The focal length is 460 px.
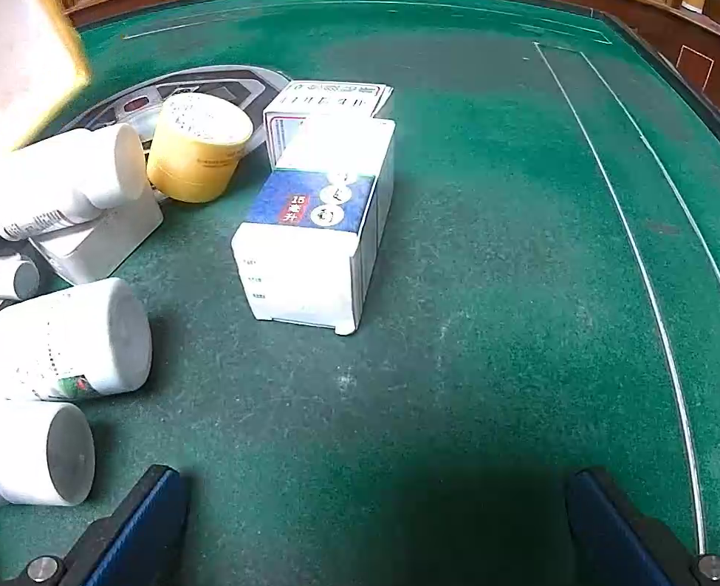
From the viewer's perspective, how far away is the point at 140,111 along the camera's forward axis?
0.269 m

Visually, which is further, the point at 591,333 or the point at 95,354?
the point at 591,333

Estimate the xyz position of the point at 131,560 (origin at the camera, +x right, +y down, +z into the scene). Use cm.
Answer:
(-4.9, 5.4, 7.4)

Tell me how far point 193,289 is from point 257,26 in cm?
34.8

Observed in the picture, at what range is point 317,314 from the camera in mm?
140

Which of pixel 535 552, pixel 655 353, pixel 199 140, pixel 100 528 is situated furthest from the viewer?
pixel 199 140

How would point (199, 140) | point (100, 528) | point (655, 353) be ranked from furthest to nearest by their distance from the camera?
point (199, 140), point (655, 353), point (100, 528)

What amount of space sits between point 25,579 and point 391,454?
9.5cm

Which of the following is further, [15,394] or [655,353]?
[655,353]

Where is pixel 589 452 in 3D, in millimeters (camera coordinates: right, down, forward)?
(66, 45, 112)

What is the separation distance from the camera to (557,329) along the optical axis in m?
0.142

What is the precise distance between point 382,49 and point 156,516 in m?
0.336

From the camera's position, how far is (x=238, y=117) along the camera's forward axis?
0.181m

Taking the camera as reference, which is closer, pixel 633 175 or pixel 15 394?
pixel 15 394

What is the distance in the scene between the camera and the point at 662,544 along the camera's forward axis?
2.52 inches

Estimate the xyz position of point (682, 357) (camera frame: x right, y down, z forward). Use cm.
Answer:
(11.6, 2.0, 13.2)

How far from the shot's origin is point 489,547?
9.8 centimetres

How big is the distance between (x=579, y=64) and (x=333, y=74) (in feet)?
0.689

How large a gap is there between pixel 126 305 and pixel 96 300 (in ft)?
0.036

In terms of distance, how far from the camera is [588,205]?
0.186 metres

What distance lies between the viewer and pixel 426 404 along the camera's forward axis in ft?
0.413

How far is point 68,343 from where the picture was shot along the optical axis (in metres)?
0.106

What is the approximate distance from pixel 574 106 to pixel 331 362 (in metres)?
0.242
